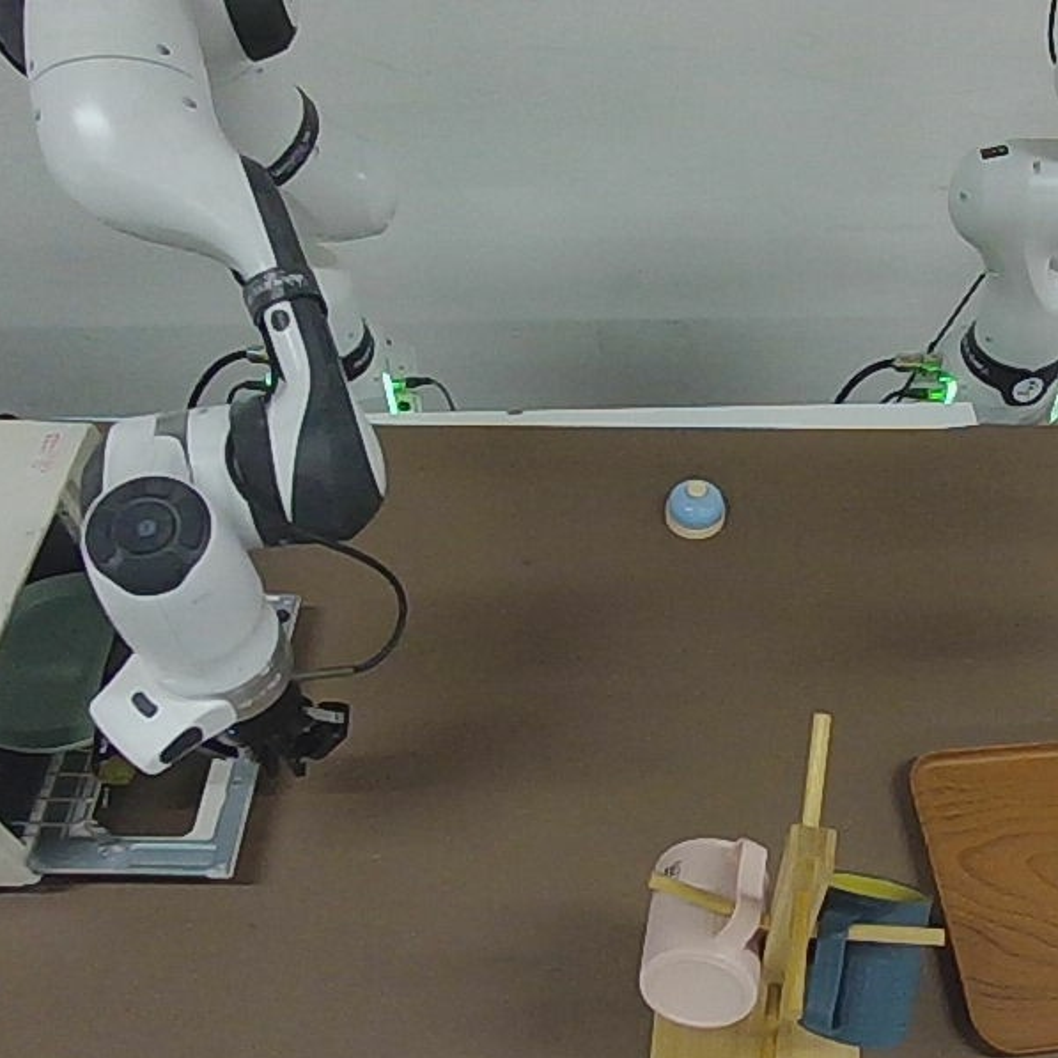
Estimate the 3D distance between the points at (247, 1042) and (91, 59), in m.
0.693
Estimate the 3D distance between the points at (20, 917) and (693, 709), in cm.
59.6
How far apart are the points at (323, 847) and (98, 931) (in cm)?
18.6
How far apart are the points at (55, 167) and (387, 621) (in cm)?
49.5
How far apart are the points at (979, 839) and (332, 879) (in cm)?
55.6
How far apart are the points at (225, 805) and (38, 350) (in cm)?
133.7
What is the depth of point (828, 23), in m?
1.488
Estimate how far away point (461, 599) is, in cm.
109.8
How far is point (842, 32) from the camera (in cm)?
149.7
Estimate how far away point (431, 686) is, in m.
1.040
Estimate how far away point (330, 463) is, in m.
0.695
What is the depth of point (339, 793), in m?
0.972
